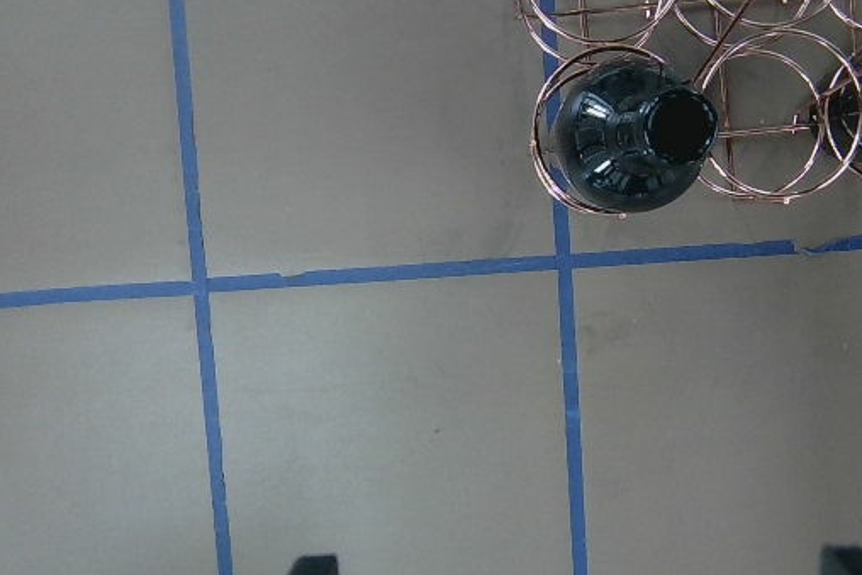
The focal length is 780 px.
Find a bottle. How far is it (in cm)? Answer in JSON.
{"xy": [635, 133], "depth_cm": 27.8}
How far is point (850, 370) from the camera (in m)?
0.524
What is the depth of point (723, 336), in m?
0.523
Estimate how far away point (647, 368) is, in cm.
52.5
